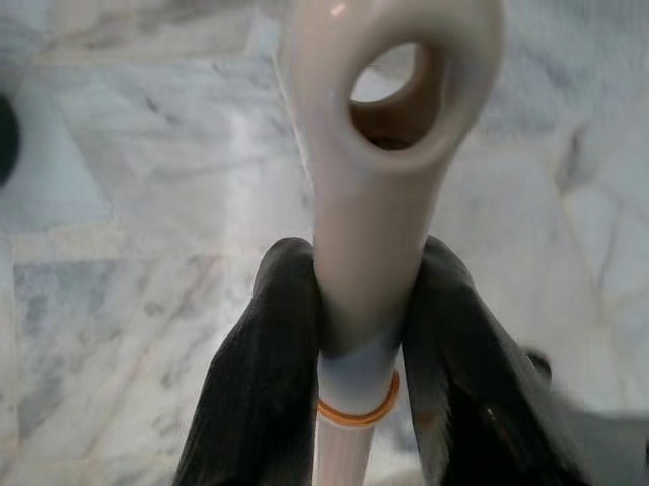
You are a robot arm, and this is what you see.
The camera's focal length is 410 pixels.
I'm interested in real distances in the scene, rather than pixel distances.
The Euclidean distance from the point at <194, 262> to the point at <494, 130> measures 21 in.
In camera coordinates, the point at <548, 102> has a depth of 27 in.
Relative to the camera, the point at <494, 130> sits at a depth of 27 in.
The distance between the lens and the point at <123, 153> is 28 in.
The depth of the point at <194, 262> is 27 in.
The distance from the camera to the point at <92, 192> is 27 in.
